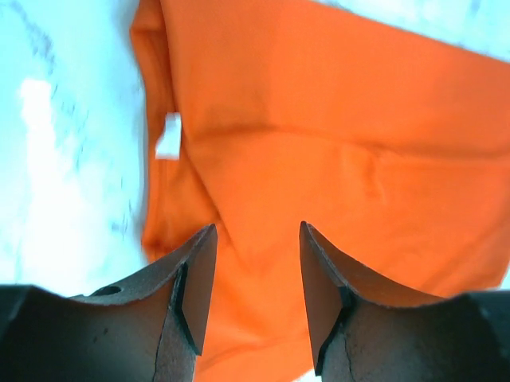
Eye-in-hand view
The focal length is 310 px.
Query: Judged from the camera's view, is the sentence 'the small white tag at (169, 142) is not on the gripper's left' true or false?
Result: false
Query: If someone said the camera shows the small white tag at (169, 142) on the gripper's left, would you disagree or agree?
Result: agree
